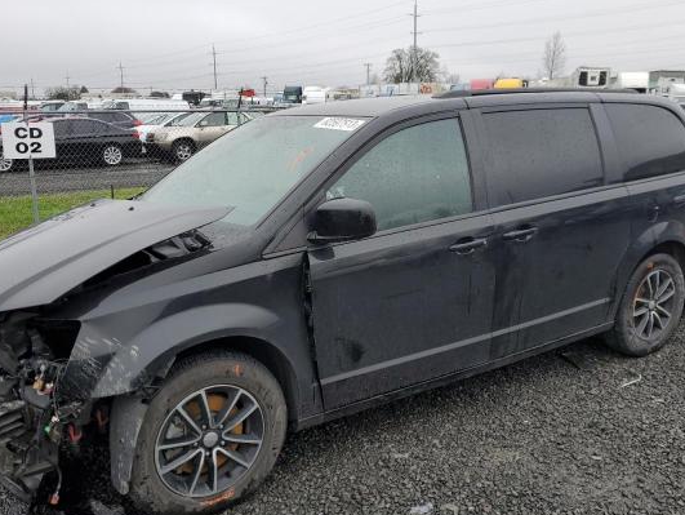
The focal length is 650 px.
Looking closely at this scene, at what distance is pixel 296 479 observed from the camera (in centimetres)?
313

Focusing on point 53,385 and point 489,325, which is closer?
point 53,385

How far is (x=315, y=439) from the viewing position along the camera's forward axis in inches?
138

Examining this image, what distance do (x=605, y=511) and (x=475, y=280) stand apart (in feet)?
4.13

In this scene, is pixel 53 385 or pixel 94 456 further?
pixel 94 456

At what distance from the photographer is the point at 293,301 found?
297cm

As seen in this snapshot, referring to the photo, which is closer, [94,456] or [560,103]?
[94,456]

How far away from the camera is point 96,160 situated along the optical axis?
17889 millimetres

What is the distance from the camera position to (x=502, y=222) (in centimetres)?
354

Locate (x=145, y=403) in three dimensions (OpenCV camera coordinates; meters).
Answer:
(-0.81, 0.60, 2.64)

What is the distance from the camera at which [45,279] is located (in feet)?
8.47

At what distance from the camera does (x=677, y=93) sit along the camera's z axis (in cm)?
3413

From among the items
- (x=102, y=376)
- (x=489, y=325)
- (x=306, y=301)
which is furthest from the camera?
(x=489, y=325)

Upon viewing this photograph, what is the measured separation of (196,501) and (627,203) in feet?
10.2

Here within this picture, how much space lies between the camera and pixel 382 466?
126 inches

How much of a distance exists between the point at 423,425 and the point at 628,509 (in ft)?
3.67

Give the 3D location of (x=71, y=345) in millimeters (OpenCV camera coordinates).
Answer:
(-1151, 373, 2738)

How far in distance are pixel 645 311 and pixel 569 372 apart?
71 cm

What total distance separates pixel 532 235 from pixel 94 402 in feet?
7.94

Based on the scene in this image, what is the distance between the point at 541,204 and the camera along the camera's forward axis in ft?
12.2

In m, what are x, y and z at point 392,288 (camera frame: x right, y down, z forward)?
(0.25, 0.15, 3.21)

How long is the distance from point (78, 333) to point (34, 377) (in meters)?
0.27

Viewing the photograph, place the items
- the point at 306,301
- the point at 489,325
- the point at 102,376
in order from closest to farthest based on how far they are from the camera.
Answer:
the point at 102,376
the point at 306,301
the point at 489,325
